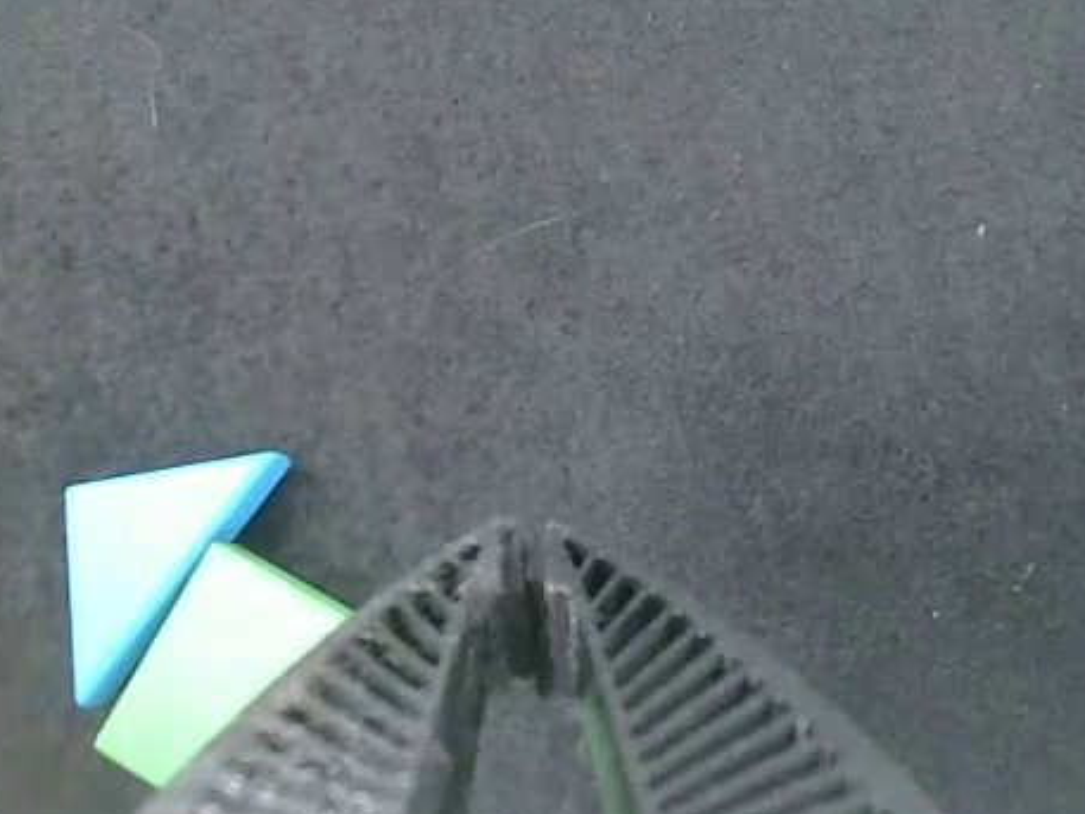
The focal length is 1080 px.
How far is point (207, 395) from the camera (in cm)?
18.0
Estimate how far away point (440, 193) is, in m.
0.182
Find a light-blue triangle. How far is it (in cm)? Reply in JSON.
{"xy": [141, 530], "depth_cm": 16.8}
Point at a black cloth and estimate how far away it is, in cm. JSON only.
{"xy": [879, 240], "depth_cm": 17.4}
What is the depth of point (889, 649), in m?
0.163
